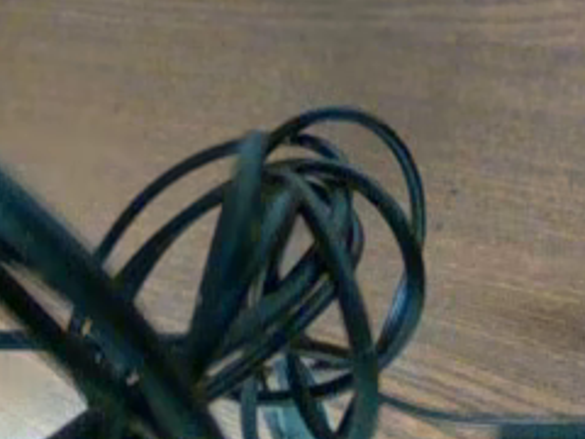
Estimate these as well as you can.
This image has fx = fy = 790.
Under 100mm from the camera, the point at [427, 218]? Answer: no
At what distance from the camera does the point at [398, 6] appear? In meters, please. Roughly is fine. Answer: 0.37m
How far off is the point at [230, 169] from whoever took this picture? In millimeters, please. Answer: 390mm
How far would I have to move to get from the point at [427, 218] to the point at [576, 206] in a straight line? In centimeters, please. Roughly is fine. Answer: 5cm
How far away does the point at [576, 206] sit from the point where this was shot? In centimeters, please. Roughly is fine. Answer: 31cm
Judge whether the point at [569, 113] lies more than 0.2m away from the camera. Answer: yes
